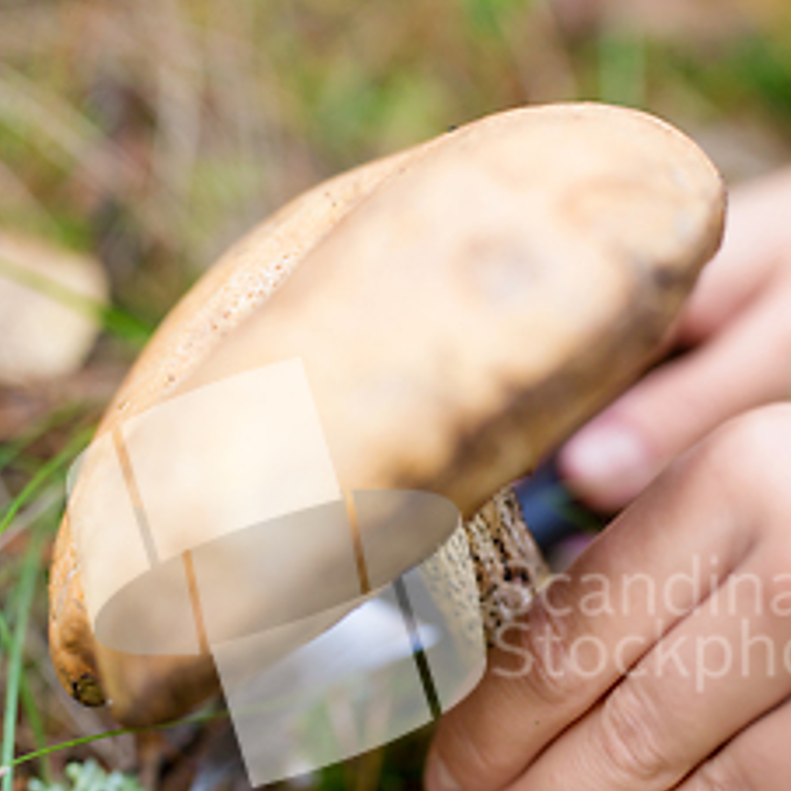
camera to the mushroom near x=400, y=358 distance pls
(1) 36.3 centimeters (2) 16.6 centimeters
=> 2
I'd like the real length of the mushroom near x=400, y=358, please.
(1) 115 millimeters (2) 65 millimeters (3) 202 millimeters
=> 1
